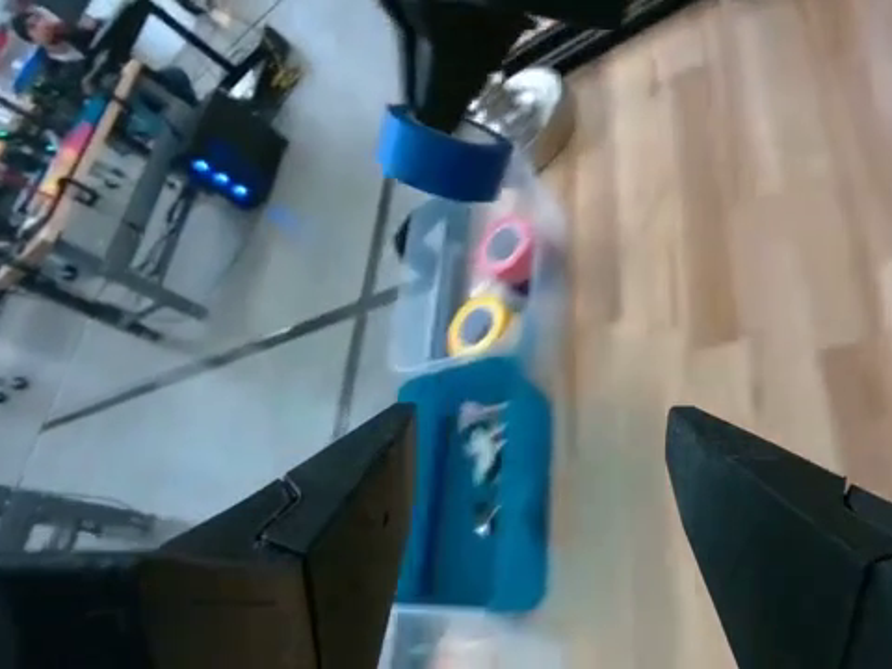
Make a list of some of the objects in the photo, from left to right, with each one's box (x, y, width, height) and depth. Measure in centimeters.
clear plastic bin: [388, 154, 177, 223], 64.0 cm
blue plastic bin: [398, 357, 154, 256], 50.2 cm
yellow tape roll: [448, 295, 65, 62], 52.8 cm
silver metal object: [468, 67, 108, 102], 63.2 cm
silver metal object: [474, 504, 28, 33], 46.1 cm
pink tape roll: [476, 216, 59, 70], 54.0 cm

